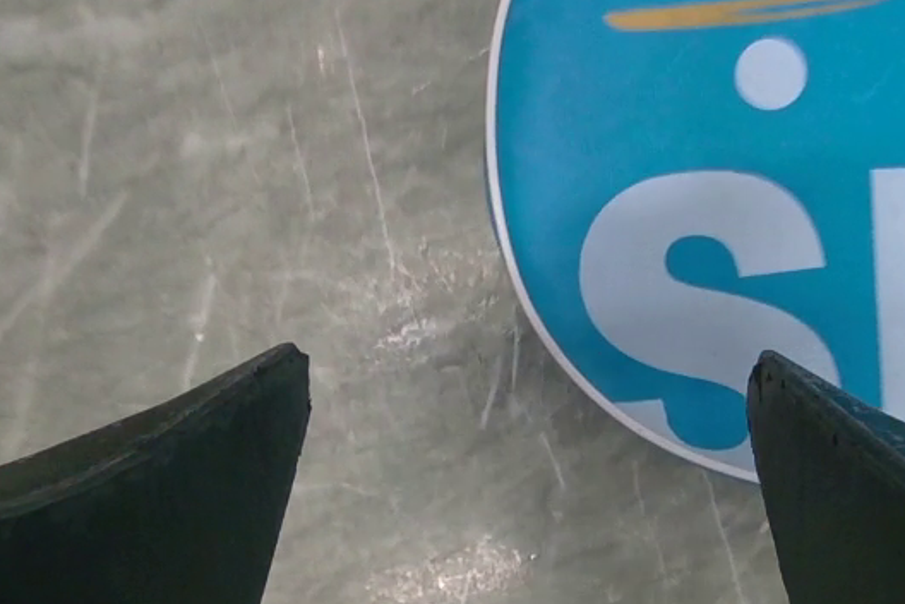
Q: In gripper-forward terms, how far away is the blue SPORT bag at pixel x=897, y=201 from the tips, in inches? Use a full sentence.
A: Moving straight along its axis, the tool tip reaches the level of the blue SPORT bag at pixel x=897, y=201 after 3 inches.
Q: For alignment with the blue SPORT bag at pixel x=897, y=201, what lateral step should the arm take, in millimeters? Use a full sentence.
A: The left-right offset of the blue SPORT bag at pixel x=897, y=201 with respect to the end effector is 106 millimeters to the right.
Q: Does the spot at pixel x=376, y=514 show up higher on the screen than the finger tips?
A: No.
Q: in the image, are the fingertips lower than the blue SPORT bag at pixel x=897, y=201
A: Yes.
